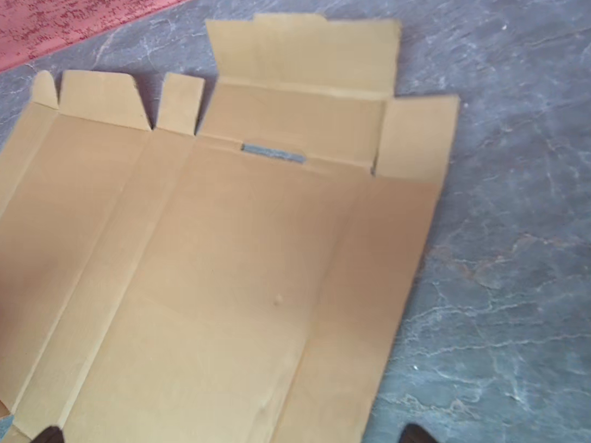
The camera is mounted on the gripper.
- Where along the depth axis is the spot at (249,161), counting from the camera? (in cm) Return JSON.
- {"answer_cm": 30.6}
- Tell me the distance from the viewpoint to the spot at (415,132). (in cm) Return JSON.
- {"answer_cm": 27.8}
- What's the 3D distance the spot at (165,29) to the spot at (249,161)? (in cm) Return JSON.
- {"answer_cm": 21.1}
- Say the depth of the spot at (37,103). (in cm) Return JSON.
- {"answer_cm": 42.0}
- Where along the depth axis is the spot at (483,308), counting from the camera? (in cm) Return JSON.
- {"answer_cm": 23.1}
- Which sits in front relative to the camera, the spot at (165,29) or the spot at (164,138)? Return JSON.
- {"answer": "spot at (164,138)"}
